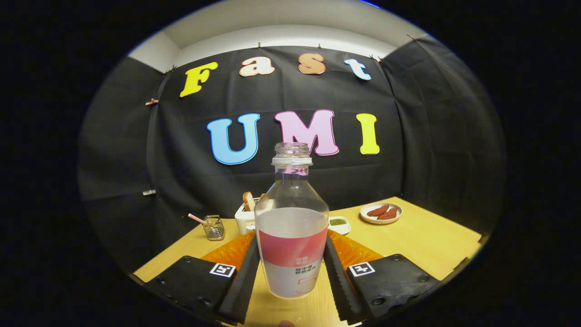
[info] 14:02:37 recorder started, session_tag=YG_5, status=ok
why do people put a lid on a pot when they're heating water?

the lid keeps heat and steam in, so the water boils faster.

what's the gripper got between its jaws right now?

it's got a clear bottle with a pink and white label between its jaws.

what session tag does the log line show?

the session tag is YG_5.

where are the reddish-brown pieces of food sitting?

they're on a round plate on the right side of the table.

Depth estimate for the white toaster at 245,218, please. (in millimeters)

419 mm

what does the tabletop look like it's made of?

it looks like it's made of light-coloured wood.

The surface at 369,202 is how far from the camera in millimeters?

864 mm

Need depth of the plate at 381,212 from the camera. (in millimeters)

559 mm

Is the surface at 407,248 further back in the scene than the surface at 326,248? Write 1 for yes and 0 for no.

1

